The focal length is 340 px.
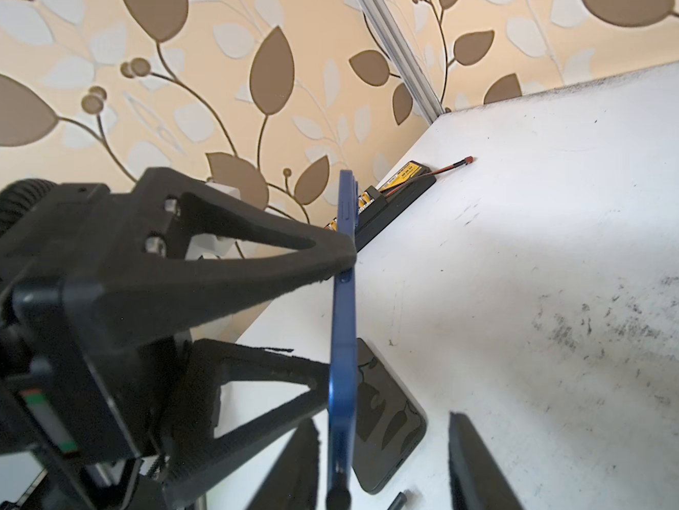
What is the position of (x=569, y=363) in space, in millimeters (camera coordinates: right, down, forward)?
(171, 75, 239)

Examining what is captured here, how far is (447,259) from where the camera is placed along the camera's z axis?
16.10 inches

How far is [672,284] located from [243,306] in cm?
29.1

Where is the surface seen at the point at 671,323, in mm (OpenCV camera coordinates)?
(224, 43, 209)

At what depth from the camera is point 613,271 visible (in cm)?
25.8

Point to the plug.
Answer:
(337, 508)

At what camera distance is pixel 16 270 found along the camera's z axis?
10.4 cm

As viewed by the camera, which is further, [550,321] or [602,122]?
[602,122]

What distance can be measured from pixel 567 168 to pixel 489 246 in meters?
0.127

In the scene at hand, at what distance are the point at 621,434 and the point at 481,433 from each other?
0.089m

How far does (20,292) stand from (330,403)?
85 millimetres

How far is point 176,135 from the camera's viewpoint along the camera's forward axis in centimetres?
63.2

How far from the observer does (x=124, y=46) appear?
0.578 metres

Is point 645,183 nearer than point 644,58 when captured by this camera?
Yes

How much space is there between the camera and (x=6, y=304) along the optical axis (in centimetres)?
9.9

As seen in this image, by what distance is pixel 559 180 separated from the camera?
1.207 ft

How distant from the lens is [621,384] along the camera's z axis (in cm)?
20.8

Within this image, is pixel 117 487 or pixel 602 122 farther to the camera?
pixel 602 122
